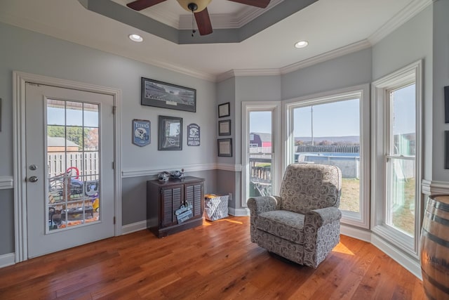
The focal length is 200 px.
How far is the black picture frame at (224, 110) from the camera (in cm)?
364.4
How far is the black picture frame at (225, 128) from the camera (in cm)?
366.3
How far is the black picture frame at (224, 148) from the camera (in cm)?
366.2
